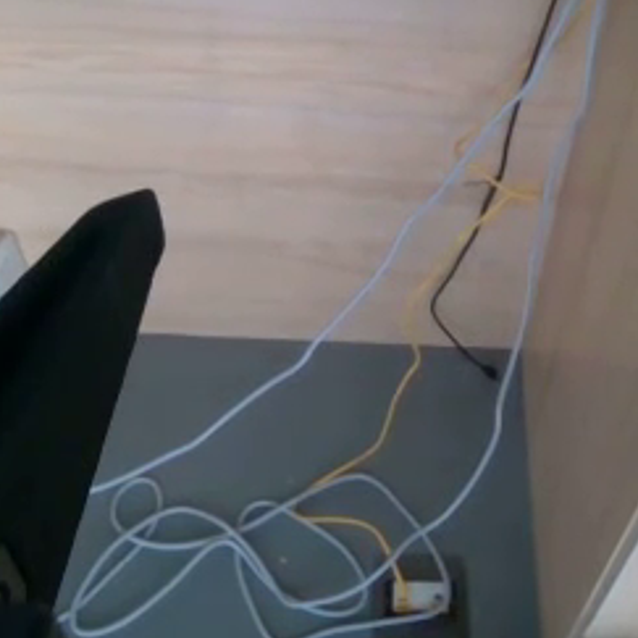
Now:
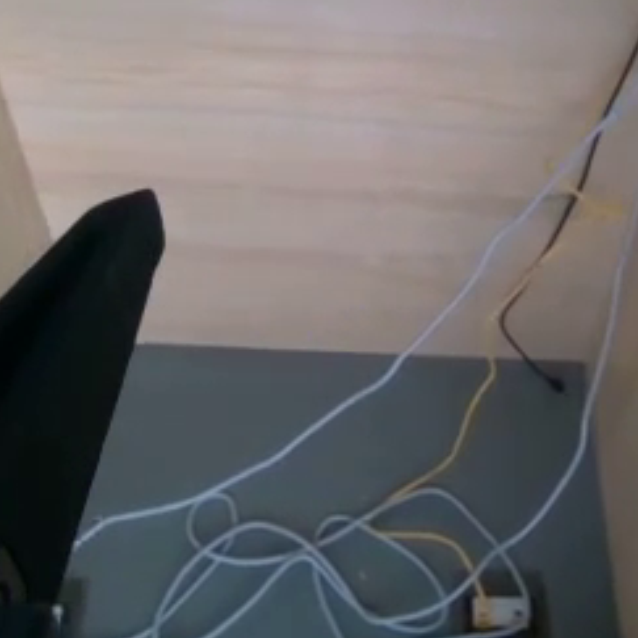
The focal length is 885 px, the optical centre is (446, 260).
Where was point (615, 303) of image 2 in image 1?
[541, 289]
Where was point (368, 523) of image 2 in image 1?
[292, 508]
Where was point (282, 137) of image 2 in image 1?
[199, 122]
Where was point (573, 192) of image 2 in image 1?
[490, 179]
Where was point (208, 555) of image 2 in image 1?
[130, 539]
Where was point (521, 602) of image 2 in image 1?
[441, 586]
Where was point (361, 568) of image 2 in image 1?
[281, 552]
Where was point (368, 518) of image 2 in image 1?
[293, 503]
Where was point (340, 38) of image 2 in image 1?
[248, 21]
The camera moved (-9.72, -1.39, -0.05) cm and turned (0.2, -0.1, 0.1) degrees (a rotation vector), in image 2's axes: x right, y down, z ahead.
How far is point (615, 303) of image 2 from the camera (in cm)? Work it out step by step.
Same point in image 1: (541, 289)
Lens distortion: small
Corrected for the turn = (541, 289) rotated by (-0.2, 0.1, -0.1) degrees = (543, 292)
Parallax in x = 543 − 615 = -72 px
Pixels from centre = 543 − 446 = 97 px
Depth = (focal length × move right − pixels from centre × move ahead) ÷ parallax = (885 × (-9.72) − 97 × (-0.05)) ÷ (-72) = (-8602.2 − (-4.85)) ÷ (-72) = -8597.35 ÷ (-72) = 119.4 cm
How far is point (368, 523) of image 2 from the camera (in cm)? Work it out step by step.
Same point in image 1: (292, 508)
Lens distortion: small
Corrected for the turn = (292, 508) rotated by (-0.2, 0.1, -0.1) degrees = (294, 512)
Parallax in x = 294 − 368 = -74 px
Pixels from centre = 294 − 446 = -152 px
Depth = (focal length × move right − pixels from centre × move ahead) ÷ parallax = (885 × (-9.72) − (-152) × (-0.05)) ÷ (-74) = (-8602.2 − 7.6) ÷ (-74) = -8609.8 ÷ (-74) = 116.3 cm
